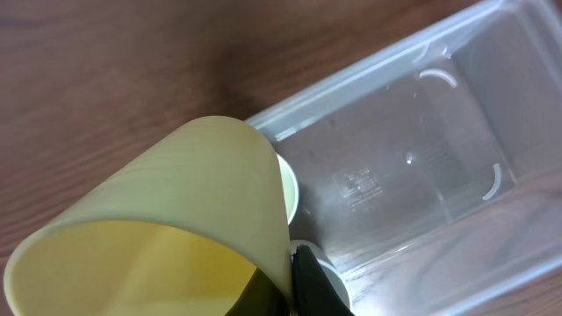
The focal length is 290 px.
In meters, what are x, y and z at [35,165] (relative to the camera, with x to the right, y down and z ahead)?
(-0.274, 0.008, 0.312)

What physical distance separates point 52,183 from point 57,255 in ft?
0.97

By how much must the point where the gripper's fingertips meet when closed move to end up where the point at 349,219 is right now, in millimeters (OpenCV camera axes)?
(70, 31, 203)

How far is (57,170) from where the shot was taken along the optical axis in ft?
1.02

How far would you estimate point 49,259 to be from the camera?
8.1 cm

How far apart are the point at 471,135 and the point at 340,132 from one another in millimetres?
135

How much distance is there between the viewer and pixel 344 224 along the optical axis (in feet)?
0.98

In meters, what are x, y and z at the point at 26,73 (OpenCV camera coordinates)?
(-0.283, -0.094, 0.311)

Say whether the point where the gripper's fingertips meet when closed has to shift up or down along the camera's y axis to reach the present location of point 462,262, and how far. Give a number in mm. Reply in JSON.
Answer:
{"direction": "down", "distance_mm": 75}

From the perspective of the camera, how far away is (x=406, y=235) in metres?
0.30

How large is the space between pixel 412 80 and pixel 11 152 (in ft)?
1.45

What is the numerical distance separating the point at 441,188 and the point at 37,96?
0.45 meters

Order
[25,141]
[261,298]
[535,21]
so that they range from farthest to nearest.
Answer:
[25,141] > [535,21] > [261,298]

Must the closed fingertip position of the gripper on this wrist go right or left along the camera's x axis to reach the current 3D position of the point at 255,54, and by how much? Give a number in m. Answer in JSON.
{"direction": "left", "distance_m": 0.029}

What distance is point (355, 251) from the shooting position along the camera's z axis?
29.9 cm

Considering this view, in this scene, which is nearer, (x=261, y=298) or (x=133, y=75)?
(x=261, y=298)

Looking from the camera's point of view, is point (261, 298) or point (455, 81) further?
point (455, 81)

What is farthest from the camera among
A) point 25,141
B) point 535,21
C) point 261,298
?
point 25,141

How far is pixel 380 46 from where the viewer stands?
0.30 m

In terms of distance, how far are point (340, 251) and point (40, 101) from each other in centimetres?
36.5

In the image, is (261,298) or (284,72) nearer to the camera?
(261,298)

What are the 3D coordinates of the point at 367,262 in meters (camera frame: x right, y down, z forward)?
(0.088, 0.109, 0.299)

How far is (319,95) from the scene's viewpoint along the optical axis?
29.8cm

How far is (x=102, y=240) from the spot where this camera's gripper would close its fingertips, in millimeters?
62

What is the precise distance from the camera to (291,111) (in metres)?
0.30

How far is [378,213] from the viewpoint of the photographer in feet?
0.98

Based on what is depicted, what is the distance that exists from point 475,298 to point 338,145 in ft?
0.70
